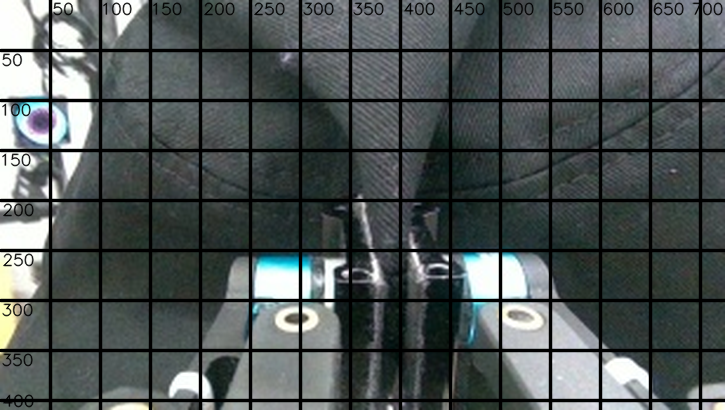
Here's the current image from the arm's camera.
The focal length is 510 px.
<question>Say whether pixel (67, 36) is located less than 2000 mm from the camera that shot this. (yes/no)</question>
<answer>yes</answer>
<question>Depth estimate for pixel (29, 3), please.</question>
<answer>Approximately 1237 mm.</answer>
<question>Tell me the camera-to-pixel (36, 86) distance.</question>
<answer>The depth is 1258 mm.</answer>
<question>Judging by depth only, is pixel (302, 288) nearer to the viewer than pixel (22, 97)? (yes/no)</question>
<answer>yes</answer>
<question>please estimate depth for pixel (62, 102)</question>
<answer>Around 1134 mm.</answer>
